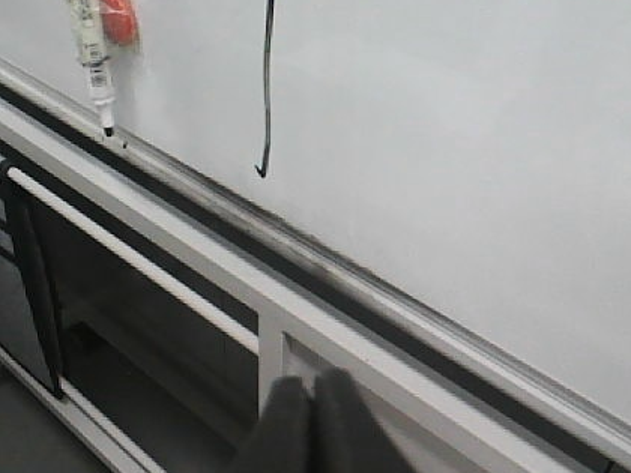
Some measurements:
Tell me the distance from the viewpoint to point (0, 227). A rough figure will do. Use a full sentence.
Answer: Point (0, 227) appears at a camera distance of 26in.
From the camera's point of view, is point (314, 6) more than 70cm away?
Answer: No.
